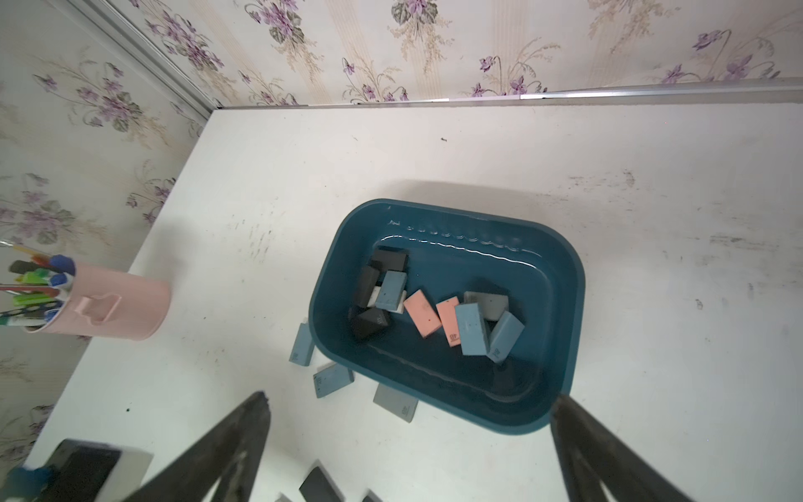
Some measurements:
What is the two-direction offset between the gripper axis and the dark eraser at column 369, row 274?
left: 4.3 centimetres, then down: 8.5 centimetres
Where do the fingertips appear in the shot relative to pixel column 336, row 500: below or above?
above
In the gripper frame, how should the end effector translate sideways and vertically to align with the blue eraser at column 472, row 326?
right: 6.3 centimetres, then down: 9.0 centimetres
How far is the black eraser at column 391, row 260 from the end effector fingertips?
25.1 centimetres
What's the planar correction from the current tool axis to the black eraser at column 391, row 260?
left: 1.8 centimetres, then down: 7.6 centimetres
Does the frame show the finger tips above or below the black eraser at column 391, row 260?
below
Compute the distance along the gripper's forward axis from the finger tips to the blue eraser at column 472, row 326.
14.4 centimetres
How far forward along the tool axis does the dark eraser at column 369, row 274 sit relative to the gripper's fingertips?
22.1 centimetres
